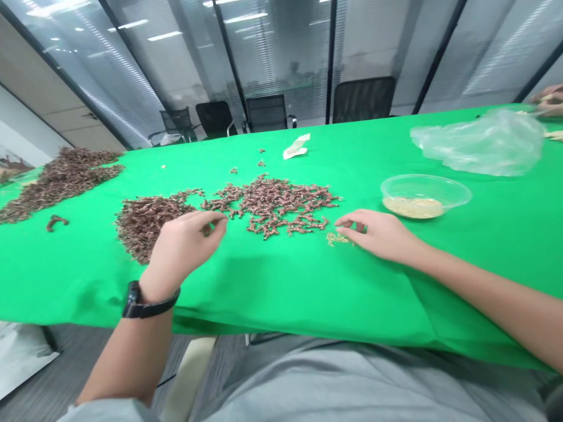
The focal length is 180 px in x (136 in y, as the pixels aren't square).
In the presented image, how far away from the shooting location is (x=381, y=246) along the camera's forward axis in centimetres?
27.9

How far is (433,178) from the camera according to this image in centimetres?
39.1

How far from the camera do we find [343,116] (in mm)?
1467

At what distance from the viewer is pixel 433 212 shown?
15.34 inches

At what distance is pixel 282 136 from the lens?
93.9 centimetres

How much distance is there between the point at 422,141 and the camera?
535mm

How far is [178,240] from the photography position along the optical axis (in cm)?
22.3

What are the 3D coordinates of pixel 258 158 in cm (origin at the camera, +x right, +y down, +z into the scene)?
(-9.5, -28.7, 75.3)

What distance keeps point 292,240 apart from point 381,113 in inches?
68.57

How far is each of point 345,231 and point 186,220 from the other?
0.854ft

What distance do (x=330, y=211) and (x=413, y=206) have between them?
0.167 meters

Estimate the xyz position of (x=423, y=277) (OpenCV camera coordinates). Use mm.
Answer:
(208, 131, 290)

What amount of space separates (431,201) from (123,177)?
1125 millimetres

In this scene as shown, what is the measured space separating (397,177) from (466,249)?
204 millimetres

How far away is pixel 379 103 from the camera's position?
1441 mm

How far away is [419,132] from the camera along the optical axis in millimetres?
550

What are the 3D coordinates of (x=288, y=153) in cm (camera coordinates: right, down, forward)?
(2.5, -30.1, 72.9)

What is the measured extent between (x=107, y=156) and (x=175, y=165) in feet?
2.093

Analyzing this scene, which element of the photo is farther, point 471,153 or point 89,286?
point 471,153
